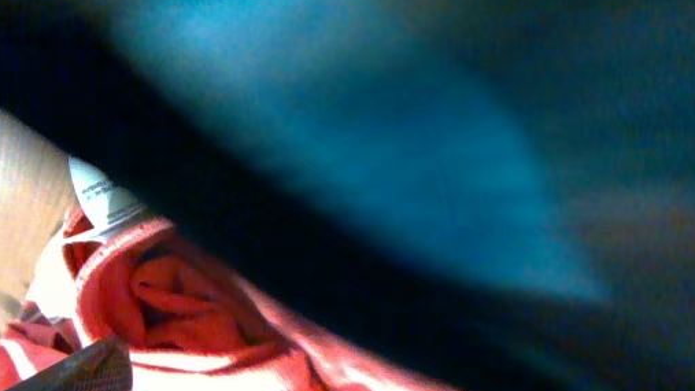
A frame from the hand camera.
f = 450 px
(1) How far from the camera would you say point column 93, row 17 is (centimeters)? Tell me briefly.
Solution: Approximately 12.4 centimeters.
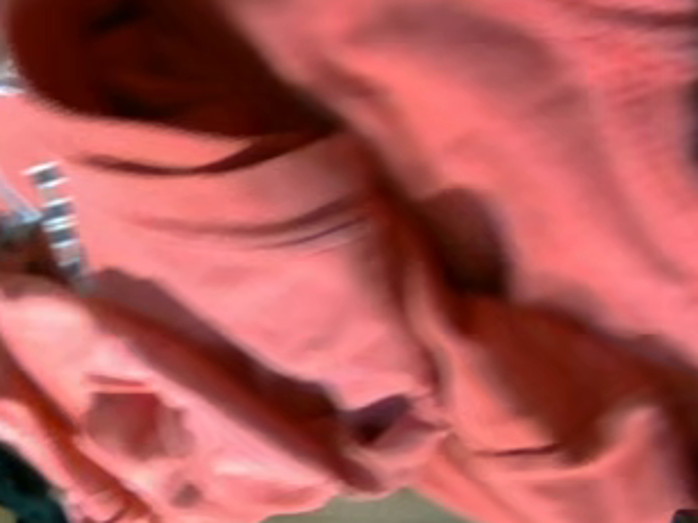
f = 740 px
(2) How far from the camera would you say point column 51, row 35 is (centimeters)? Tell me briefly.
Solution: Approximately 14.4 centimeters.
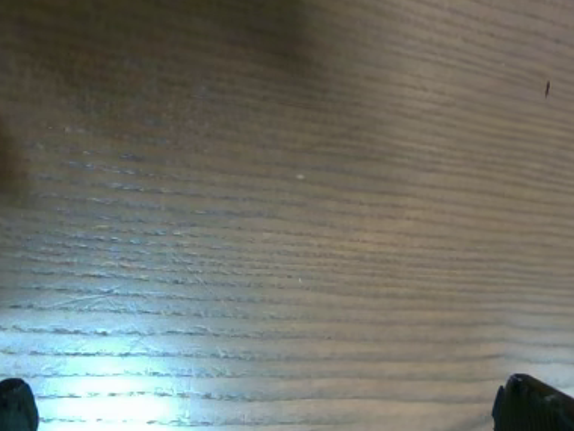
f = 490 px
(3) How far from the camera would you say point column 162, row 295 is (centimeters)? Tell me briefly.
Solution: Approximately 15.6 centimeters.
